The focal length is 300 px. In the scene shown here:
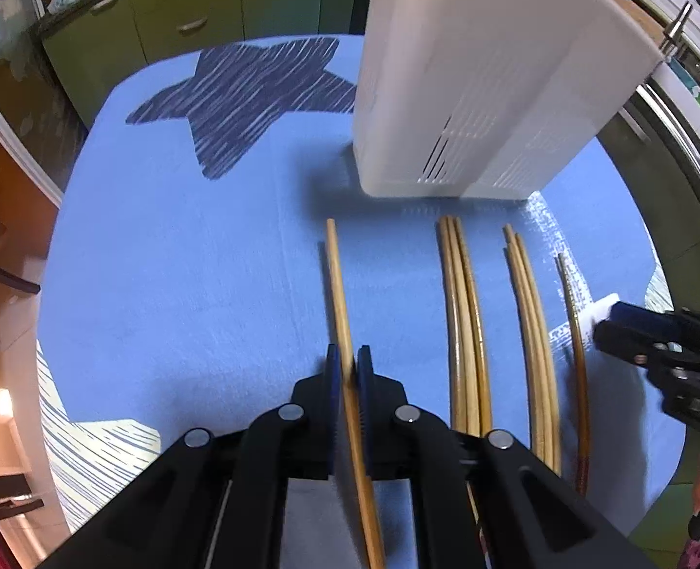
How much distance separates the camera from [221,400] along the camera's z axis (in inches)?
5.01

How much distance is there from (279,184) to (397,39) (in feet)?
0.370

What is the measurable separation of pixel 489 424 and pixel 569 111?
16.6 centimetres

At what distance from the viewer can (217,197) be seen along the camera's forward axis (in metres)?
0.163

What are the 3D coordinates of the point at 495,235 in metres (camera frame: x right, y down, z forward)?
(0.095, -0.032, 0.178)

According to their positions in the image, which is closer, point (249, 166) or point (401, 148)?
point (401, 148)

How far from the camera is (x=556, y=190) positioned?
0.677 ft

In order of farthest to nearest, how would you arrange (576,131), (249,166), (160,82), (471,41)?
(160,82), (249,166), (576,131), (471,41)

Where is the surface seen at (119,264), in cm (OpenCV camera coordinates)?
(-13.9, -1.2, 14.2)

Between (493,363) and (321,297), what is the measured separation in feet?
0.332

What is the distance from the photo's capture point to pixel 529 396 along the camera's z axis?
0.145 metres

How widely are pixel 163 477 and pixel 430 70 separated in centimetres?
14.6

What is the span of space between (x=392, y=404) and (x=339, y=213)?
117mm

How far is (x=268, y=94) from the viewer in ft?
0.656

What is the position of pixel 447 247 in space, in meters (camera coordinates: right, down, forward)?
(0.056, -0.021, 0.164)

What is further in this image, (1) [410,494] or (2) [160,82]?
(2) [160,82]

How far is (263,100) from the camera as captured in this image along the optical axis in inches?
7.76

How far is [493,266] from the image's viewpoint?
0.170m

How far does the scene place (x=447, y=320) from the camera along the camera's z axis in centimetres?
15.5

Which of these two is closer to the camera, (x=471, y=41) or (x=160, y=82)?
(x=471, y=41)

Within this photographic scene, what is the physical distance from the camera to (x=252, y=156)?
0.176 m

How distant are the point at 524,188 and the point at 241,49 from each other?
0.301 m

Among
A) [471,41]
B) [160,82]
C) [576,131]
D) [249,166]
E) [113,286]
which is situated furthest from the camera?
[160,82]
